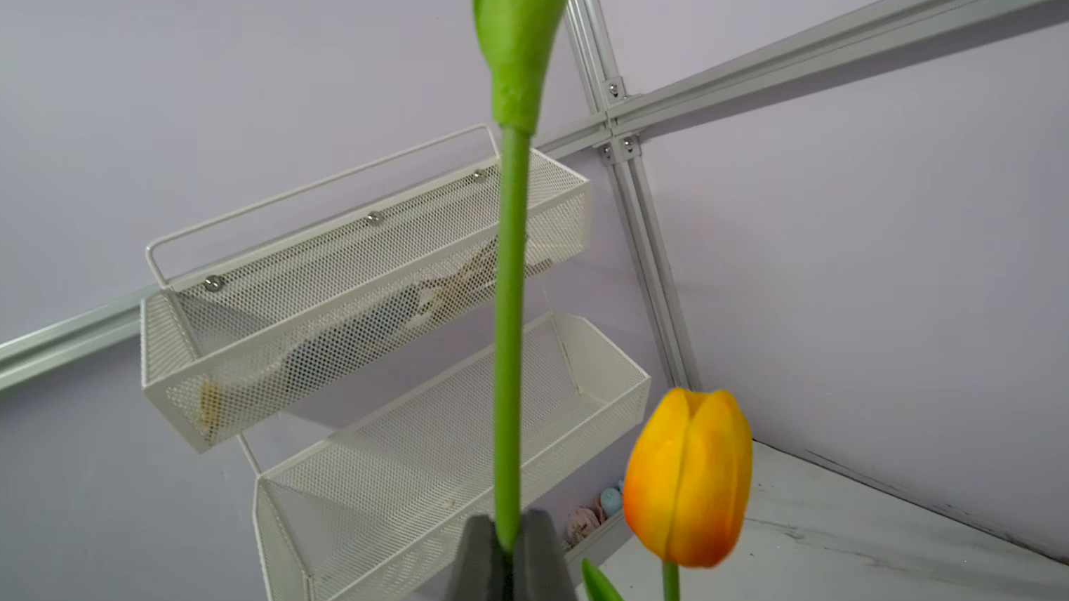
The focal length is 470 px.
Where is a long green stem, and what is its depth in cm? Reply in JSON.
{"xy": [514, 140], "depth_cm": 7.7}
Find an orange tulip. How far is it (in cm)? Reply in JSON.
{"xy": [687, 479], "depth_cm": 12.1}
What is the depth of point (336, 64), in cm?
44.4
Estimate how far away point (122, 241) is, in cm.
38.0
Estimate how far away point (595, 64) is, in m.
0.551
